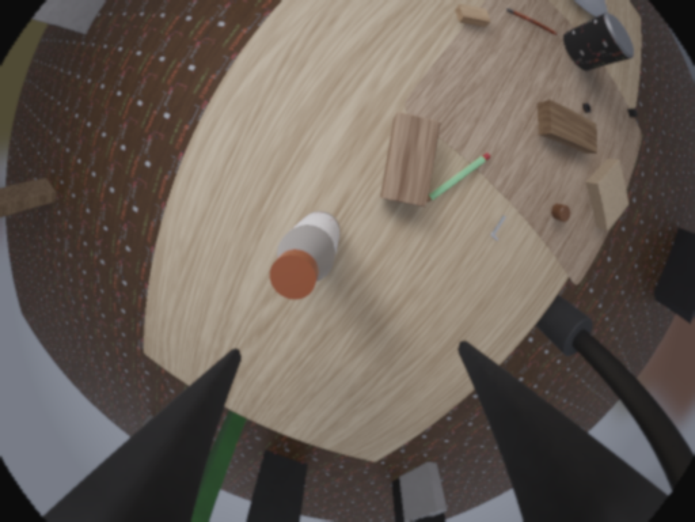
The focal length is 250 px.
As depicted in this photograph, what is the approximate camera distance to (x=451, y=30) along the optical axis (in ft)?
0.638

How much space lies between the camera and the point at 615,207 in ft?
0.737

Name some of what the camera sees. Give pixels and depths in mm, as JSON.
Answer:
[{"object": "bottle", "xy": [297, 264], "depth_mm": 147}, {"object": "hex key", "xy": [497, 227], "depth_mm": 272}, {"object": "cylinder", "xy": [561, 212], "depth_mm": 243}, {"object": "pencil", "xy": [458, 177], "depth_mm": 251}, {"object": "box", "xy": [607, 193], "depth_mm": 220}, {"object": "block", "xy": [410, 159], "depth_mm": 225}]

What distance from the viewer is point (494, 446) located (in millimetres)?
1519

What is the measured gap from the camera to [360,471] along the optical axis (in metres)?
1.585

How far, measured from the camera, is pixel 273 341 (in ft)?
1.111

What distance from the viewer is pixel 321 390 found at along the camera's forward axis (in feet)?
1.215

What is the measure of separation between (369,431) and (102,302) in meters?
1.902

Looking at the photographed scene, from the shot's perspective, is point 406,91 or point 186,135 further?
point 186,135

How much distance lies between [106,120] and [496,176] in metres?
1.734

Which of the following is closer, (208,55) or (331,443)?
(331,443)

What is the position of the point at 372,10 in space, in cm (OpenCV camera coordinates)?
(3.1, -30.7, 19.0)

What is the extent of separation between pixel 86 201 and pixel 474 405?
9.222 feet

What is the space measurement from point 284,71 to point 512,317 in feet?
1.518

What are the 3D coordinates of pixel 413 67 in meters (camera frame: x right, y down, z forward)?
(0.076, -0.224, 0.218)

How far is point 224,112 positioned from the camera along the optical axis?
237 millimetres

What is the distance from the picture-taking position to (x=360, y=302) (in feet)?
1.029

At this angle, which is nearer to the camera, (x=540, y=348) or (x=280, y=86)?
(x=280, y=86)
